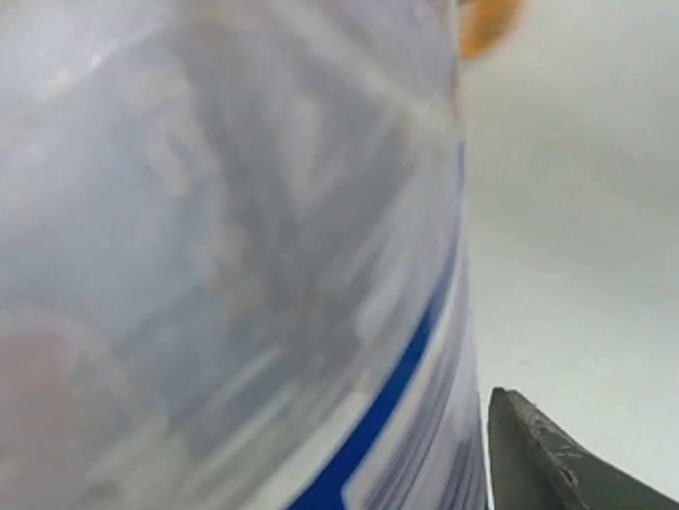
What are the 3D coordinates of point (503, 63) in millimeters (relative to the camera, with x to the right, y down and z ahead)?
(75, -88, 365)

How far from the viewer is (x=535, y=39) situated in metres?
0.368

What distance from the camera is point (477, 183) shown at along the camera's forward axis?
349 millimetres

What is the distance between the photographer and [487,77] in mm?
363

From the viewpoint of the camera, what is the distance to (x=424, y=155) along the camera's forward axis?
34.7 cm

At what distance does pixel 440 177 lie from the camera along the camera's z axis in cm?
34.5

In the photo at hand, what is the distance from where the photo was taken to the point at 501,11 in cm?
33.3

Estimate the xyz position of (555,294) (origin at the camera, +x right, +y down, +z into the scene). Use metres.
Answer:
(0.093, 0.017, 0.334)

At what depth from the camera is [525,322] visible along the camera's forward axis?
33.1cm

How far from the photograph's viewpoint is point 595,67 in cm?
36.2

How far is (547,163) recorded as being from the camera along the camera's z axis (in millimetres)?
350

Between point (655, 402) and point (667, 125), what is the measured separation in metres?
0.126

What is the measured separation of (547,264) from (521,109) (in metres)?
0.073

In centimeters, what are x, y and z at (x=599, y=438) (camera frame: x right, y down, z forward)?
(10.8, 7.6, 31.6)

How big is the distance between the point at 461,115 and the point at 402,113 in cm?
3.1
